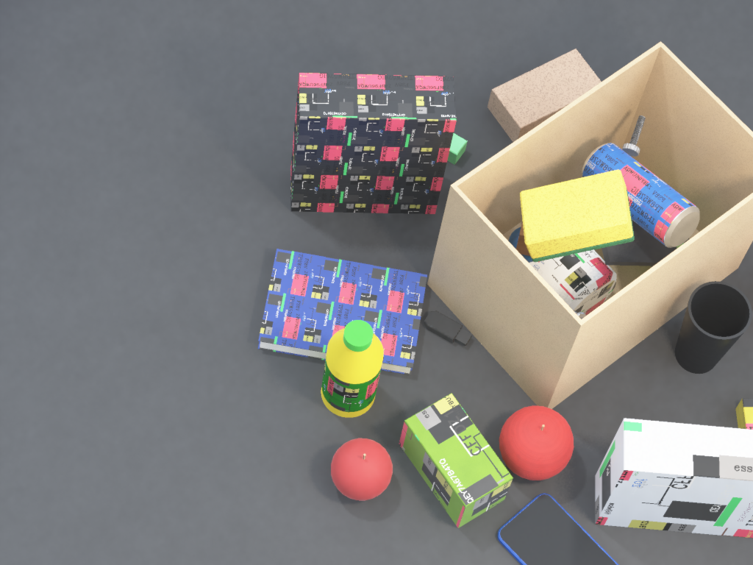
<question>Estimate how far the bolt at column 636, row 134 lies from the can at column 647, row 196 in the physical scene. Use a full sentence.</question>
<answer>The real-world distance between the can at column 647, row 196 and the bolt at column 636, row 134 is approximately 0.09 metres.</answer>
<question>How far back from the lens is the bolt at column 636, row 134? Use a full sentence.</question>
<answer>In this image, the depth of the bolt at column 636, row 134 is roughly 2.10 metres.</answer>
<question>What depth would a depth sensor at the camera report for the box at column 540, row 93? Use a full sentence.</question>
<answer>The box at column 540, row 93 sits 2.23 metres from the camera.</answer>
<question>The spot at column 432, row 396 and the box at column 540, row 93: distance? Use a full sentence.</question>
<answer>The estimated distance from the box at column 540, row 93 to the spot at column 432, row 396 is 0.40 metres.</answer>
